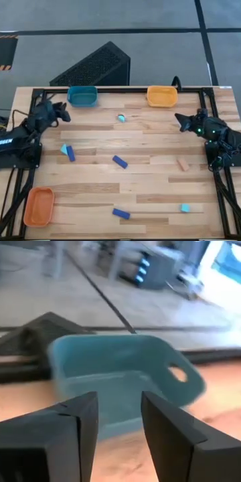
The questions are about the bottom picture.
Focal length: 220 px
From the end effector fingertips to the teal tray at (117, 375) it is 18.2 centimetres.
